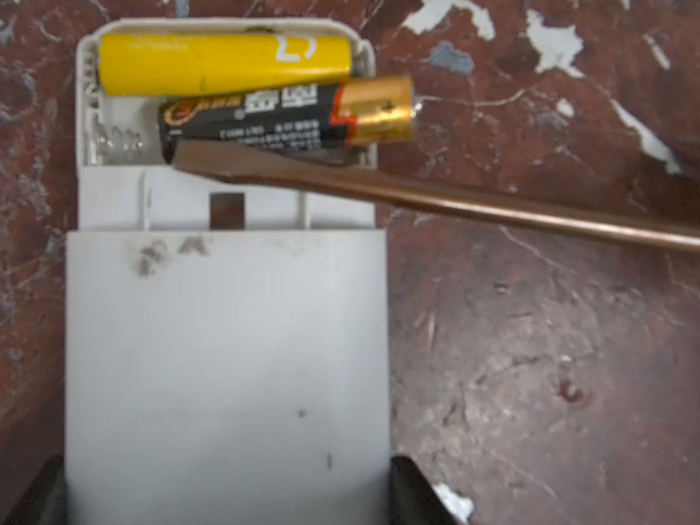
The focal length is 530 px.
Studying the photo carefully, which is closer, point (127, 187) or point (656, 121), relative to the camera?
point (127, 187)

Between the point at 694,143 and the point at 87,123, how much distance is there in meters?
0.115

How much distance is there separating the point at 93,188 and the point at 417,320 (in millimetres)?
64

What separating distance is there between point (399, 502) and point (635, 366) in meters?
0.054

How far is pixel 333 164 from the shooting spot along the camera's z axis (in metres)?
0.092

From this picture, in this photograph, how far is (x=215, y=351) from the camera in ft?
0.276

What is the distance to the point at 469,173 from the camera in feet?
0.356

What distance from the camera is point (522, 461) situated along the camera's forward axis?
114 millimetres

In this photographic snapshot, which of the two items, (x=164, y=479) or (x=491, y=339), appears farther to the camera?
(x=491, y=339)

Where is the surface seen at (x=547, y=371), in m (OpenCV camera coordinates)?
(0.035, 0.018, 0.114)

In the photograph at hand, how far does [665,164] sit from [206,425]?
0.097 metres

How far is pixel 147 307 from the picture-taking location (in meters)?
0.082

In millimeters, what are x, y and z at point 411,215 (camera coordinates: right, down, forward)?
(11, -9, 107)

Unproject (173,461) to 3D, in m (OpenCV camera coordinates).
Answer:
(-0.028, 0.029, 0.083)

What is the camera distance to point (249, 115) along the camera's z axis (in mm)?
87

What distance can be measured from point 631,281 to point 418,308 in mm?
41

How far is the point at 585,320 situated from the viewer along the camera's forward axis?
11.5 centimetres

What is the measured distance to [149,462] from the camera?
82mm

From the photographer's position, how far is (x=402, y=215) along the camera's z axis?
0.350ft

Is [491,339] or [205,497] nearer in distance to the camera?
[205,497]

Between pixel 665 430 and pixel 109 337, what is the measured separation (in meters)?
0.103
